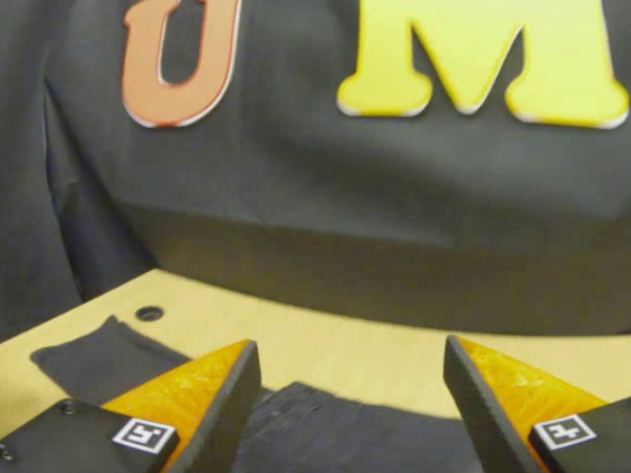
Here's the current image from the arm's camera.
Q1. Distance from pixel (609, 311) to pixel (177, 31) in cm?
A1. 98.1

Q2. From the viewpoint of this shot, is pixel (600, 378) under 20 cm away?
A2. Nope

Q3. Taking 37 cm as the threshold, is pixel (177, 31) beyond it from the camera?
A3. Yep

